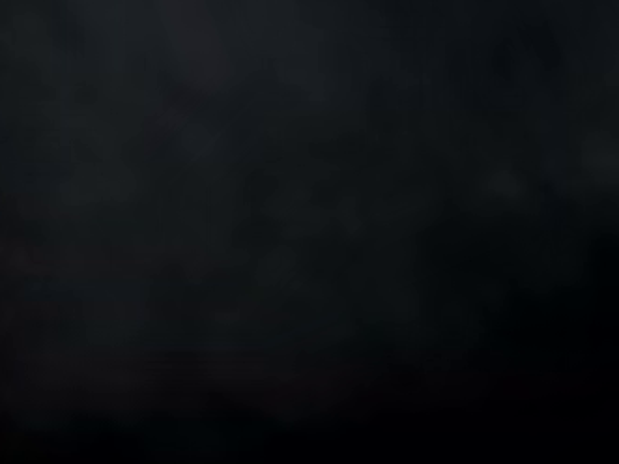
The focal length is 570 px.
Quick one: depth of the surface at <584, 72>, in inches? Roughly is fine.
3
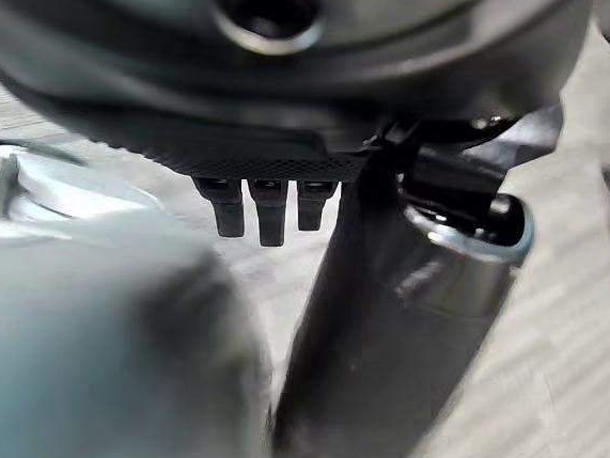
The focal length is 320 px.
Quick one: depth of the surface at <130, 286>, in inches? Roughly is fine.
5
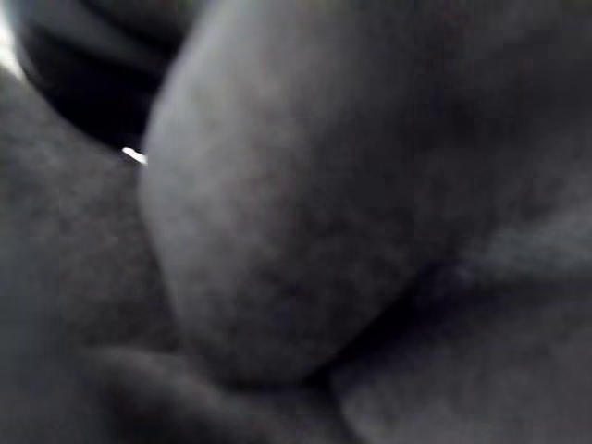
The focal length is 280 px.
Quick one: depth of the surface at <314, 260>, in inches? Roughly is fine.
2
